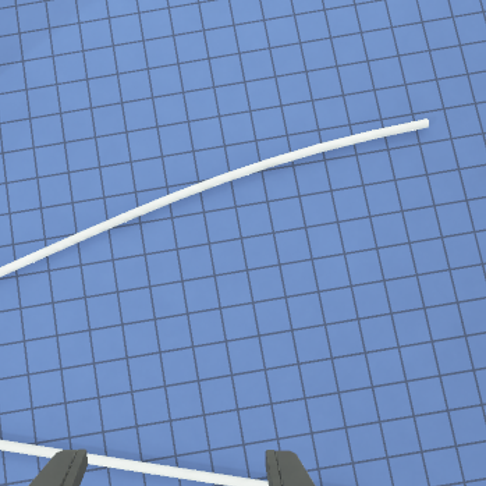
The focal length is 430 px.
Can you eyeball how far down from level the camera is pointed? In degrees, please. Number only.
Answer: 79
